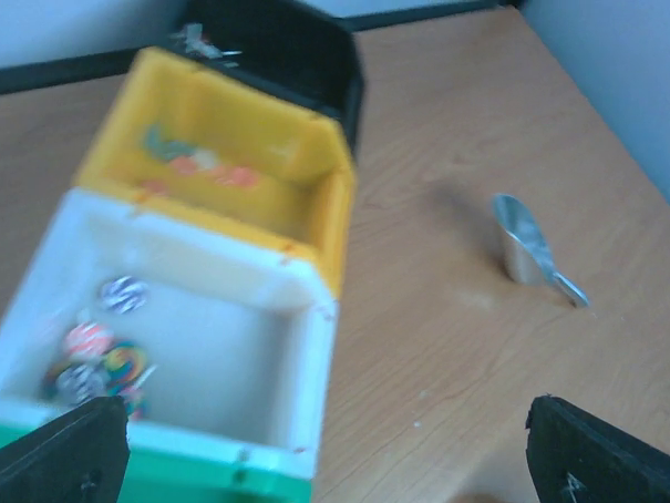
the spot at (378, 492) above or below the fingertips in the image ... Below
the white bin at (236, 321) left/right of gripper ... Left
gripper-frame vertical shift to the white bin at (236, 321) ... 10 centimeters down
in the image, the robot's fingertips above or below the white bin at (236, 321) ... Below
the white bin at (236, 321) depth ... 31 centimeters
